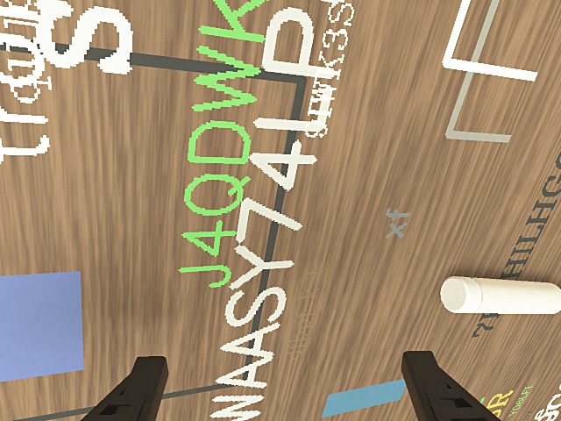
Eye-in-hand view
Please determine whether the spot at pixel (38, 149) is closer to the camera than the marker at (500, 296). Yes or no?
Yes.
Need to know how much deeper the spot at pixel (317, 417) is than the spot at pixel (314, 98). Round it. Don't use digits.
Eight centimetres.
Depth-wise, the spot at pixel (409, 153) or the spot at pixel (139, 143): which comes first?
The spot at pixel (139, 143).
